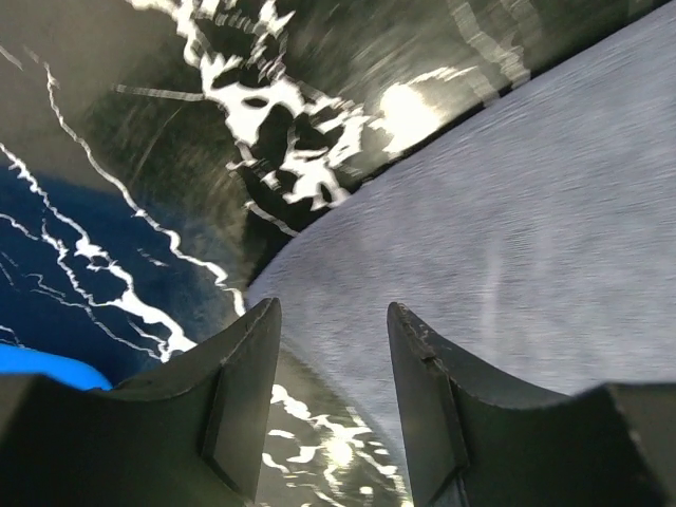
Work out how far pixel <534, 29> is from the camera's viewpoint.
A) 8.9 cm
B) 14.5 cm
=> B
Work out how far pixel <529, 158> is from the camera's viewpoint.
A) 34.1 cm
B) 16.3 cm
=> B
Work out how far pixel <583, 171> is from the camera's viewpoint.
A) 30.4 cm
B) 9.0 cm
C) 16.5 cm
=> C
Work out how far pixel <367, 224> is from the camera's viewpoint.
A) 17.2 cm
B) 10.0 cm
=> A
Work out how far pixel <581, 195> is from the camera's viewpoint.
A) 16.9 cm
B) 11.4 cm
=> A
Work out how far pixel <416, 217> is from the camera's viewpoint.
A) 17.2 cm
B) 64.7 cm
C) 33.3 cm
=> A
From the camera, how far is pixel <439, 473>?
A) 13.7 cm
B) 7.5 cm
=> B
